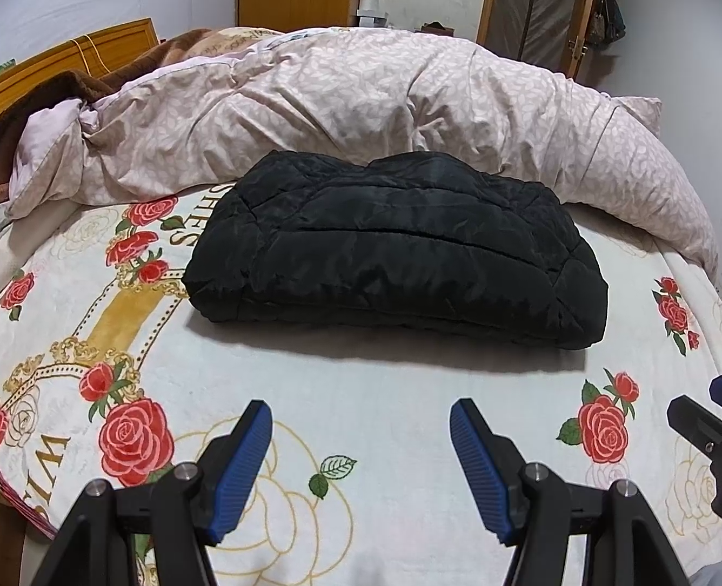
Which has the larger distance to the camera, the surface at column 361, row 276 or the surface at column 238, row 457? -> The surface at column 361, row 276.
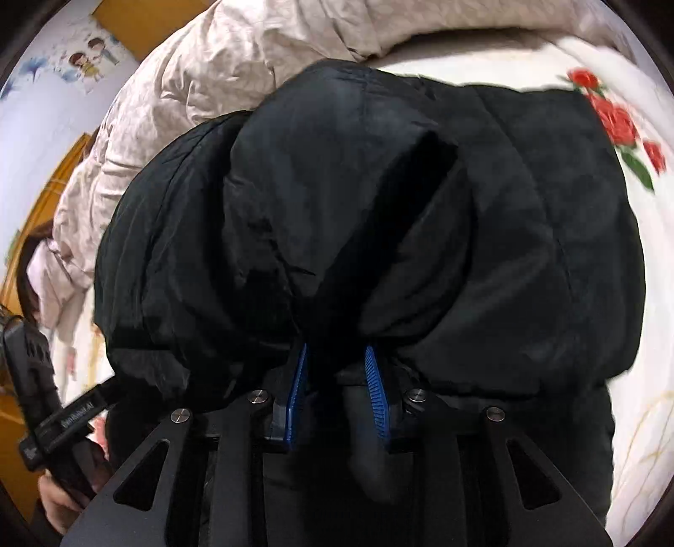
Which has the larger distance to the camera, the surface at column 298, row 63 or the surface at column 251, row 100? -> The surface at column 251, row 100.
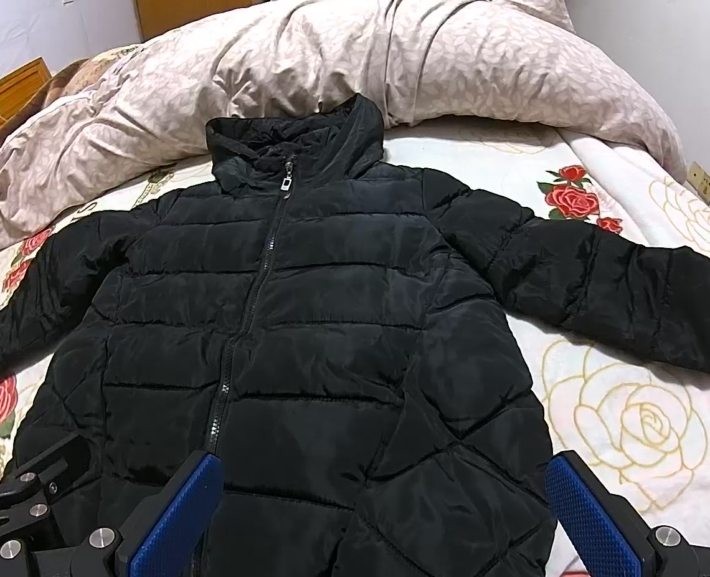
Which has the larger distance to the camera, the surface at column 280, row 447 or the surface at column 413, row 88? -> The surface at column 413, row 88.
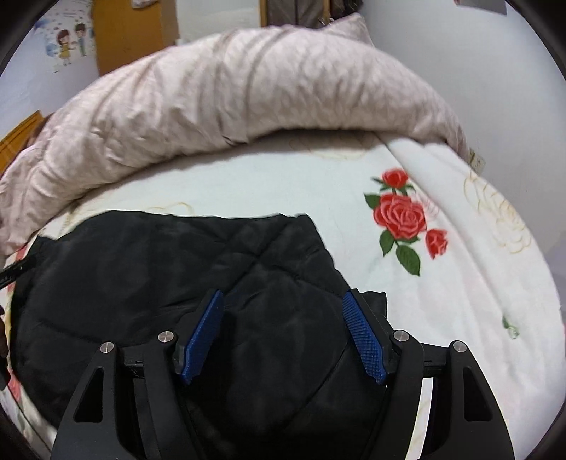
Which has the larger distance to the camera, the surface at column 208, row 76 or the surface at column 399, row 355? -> The surface at column 208, row 76.
